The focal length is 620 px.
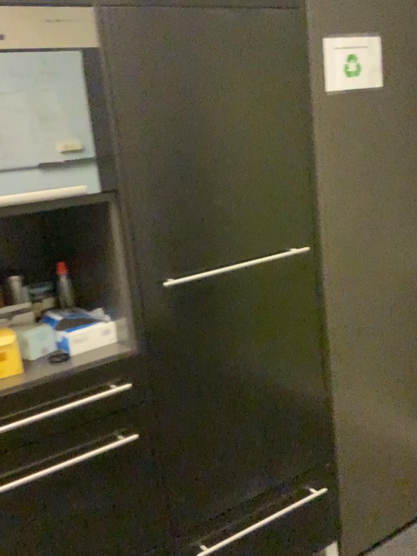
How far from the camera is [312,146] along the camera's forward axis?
167cm

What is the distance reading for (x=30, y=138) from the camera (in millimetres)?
1262

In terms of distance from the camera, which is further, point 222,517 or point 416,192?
point 416,192

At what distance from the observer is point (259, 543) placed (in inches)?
69.5

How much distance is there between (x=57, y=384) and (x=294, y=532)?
0.92 metres

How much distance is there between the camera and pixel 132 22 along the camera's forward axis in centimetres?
133

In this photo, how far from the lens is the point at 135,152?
1.38 m

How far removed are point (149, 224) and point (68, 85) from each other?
13.9 inches

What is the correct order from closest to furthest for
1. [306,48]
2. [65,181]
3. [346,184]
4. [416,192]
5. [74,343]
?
[65,181] < [74,343] < [306,48] < [346,184] < [416,192]

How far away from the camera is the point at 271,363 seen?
5.58ft

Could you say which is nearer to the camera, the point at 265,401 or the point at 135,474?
the point at 135,474

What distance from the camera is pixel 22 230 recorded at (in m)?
1.82

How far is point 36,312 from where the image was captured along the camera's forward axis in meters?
1.61

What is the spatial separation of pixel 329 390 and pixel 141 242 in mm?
775

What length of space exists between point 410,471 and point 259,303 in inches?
36.4

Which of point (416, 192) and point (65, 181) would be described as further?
point (416, 192)

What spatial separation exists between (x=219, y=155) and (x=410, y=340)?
96 centimetres

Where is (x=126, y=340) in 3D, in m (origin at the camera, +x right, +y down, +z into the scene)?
(-0.19, 0.15, 1.47)

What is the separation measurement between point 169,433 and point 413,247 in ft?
3.22

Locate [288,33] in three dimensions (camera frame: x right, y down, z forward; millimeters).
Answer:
(205, -625, 1578)

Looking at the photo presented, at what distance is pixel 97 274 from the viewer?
1.60m

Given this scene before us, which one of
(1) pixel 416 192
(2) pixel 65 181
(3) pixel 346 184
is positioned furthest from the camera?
(1) pixel 416 192

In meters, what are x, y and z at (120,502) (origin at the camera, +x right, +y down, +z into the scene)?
(-0.21, 0.54, 1.49)
